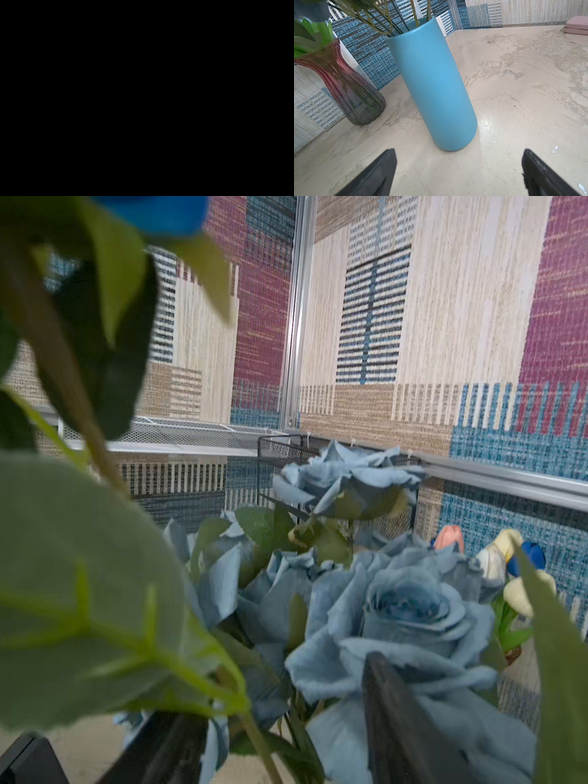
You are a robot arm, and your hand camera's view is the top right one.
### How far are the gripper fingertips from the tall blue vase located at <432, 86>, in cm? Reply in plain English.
The separation between the fingertips and the tall blue vase located at <432, 86> measures 11.0 cm.

